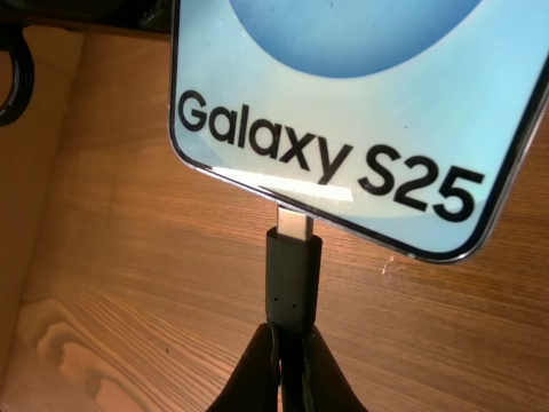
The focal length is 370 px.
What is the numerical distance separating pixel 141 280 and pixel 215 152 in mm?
495

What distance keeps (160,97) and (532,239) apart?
1.722ft

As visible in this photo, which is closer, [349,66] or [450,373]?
[349,66]

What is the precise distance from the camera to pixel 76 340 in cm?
61.1

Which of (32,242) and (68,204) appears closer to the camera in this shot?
(68,204)

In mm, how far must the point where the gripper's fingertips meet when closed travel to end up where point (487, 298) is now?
229

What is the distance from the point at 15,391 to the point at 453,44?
0.933m

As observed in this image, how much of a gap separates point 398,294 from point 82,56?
814 millimetres

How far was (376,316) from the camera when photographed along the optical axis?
0.311 m

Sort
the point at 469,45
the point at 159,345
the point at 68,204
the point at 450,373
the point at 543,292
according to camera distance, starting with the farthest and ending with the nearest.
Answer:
the point at 68,204 > the point at 159,345 > the point at 450,373 > the point at 543,292 > the point at 469,45

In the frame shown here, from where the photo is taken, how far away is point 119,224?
0.588m

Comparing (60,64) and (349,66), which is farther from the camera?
(60,64)

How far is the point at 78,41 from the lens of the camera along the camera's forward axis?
2.648 ft

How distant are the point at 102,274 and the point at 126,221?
0.316 feet

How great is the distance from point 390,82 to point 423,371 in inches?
11.21

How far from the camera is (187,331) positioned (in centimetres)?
45.2

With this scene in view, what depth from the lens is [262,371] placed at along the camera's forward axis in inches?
2.65

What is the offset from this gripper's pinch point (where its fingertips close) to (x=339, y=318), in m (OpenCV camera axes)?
(0.055, 0.067, 0.238)

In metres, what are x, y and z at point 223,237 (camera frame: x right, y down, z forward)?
(-0.059, 0.037, 0.441)

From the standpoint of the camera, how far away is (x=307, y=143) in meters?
0.066

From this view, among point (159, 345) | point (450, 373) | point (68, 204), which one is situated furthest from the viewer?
point (68, 204)

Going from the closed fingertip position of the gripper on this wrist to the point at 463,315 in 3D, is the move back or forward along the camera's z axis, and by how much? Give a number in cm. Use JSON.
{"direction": "forward", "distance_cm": 17.6}

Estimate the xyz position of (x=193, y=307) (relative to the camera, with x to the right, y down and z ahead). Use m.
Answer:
(-0.096, 0.122, 0.451)

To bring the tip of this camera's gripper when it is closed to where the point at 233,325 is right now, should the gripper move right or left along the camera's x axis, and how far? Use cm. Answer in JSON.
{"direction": "left", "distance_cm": 4.7}

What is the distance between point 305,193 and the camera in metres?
0.069

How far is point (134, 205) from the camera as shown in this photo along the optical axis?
1.872 ft

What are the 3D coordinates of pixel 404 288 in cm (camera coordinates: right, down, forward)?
(10.7, 6.8, 30.1)
